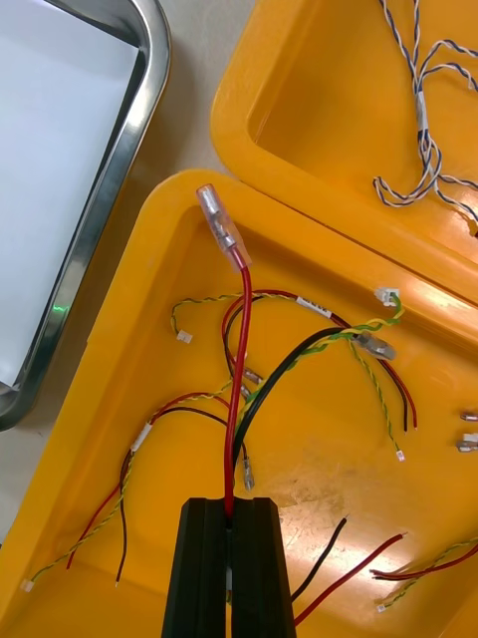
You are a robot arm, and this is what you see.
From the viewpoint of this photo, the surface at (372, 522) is 11.0 in away.
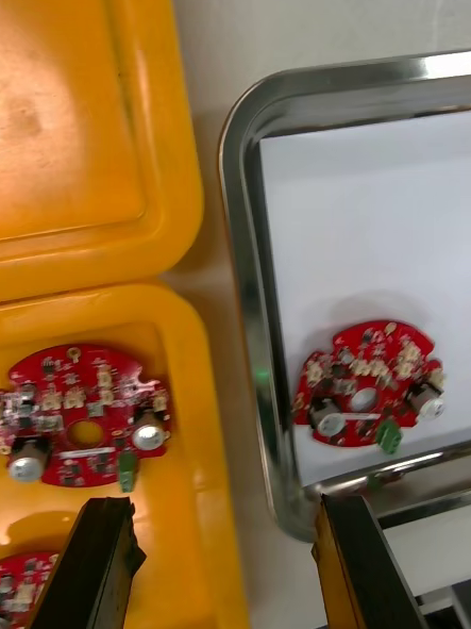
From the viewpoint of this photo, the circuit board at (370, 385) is 9.9 in away.
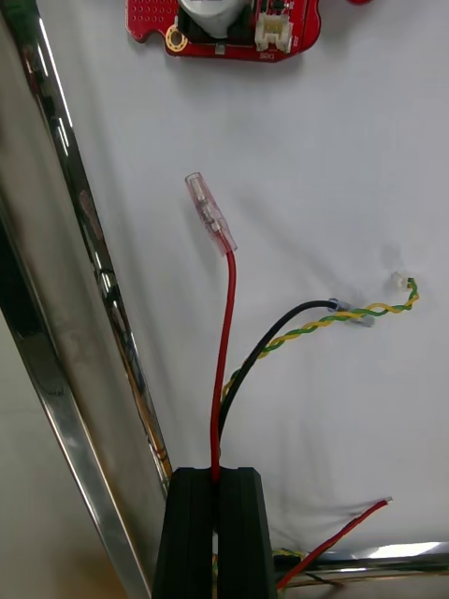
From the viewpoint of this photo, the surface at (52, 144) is 4.2 in away.
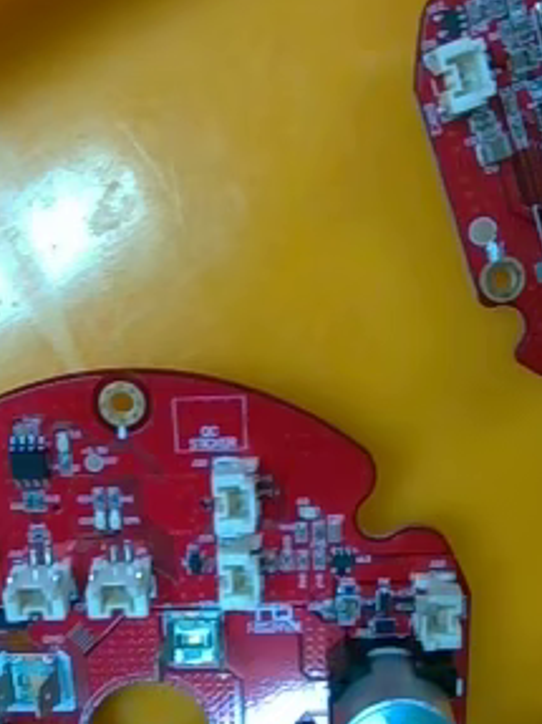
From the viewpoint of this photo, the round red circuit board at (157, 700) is 5.6 in away.
